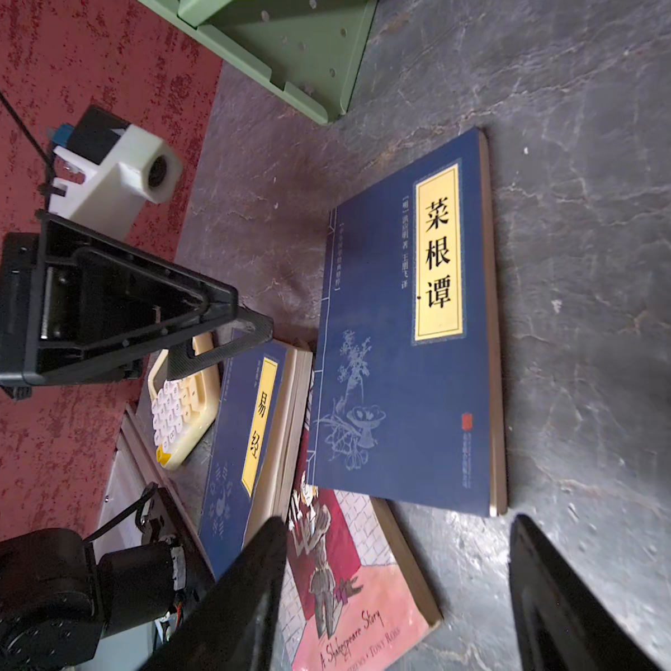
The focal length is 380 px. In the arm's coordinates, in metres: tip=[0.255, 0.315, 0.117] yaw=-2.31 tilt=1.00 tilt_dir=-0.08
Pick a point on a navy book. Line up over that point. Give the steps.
Navy book: at (407, 413)
Going straight down, the gripper lands at: (547, 493)
Gap right in the picture ≈ -0.062 m
Gap up in the picture ≈ 0.034 m
Picture right, in the arm's axes = (cos(yaw), sin(yaw)) = (cos(-2.31), sin(-2.31)) = (-0.674, -0.739)
Picture up, in the arm's axes = (-sin(yaw), cos(yaw)) = (0.739, -0.674)
Move = gap right × picture right + gap up × picture up = -0.062 × (-0.674, -0.739) + 0.034 × (0.739, -0.674) = (0.067, 0.023) m
Goal = tip + move = (0.255, 0.315) + (0.067, 0.023) = (0.322, 0.338) m
Distance to move = √(0.067² + 0.023²) = 0.071 m
Lined up before the move (within 0.02 m)? 0.071 ≥ 0.02, so no
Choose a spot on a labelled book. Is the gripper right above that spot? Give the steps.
Labelled book: at (269, 373)
Going straight down, the gripper lands at: (547, 493)
Gap right in the picture ≈ -0.185 m
Gap up in the picture ≈ 0.065 m
Picture right, in the arm's axes = (cos(yaw), sin(yaw)) = (cos(-2.31), sin(-2.31)) = (-0.674, -0.739)
Picture up, in the arm's axes = (-sin(yaw), cos(yaw)) = (0.739, -0.674)
Move = gap right × picture right + gap up × picture up = -0.185 × (-0.674, -0.739) + 0.065 × (0.739, -0.674) = (0.173, 0.093) m
Goal = tip + move = (0.255, 0.315) + (0.173, 0.093) = (0.428, 0.408) m
Distance to move = √(0.173² + 0.093²) = 0.196 m
Lined up (within 0.02 m)? 0.196 ≥ 0.02, so no
